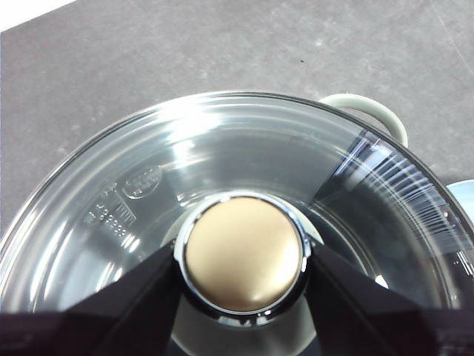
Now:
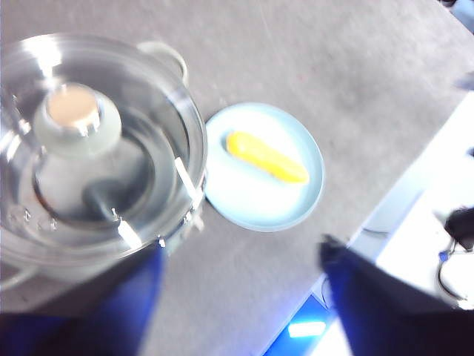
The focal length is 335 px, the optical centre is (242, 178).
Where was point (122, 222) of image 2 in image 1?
out of view
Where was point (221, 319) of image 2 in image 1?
out of view
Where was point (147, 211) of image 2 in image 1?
out of view
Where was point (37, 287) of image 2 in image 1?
out of view
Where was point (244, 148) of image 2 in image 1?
out of view
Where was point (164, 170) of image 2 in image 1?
hidden
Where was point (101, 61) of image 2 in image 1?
[261, 132]
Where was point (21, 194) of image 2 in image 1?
out of view
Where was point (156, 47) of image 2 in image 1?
[347, 103]
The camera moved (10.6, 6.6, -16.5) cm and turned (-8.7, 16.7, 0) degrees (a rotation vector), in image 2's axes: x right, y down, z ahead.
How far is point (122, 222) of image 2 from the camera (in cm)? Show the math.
Match in image 1: out of view, so can't triangulate
Depth by eye ≈ 39.9 cm
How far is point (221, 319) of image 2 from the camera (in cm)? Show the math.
Match in image 1: out of view, so can't triangulate
Depth by eye ≈ 43.1 cm
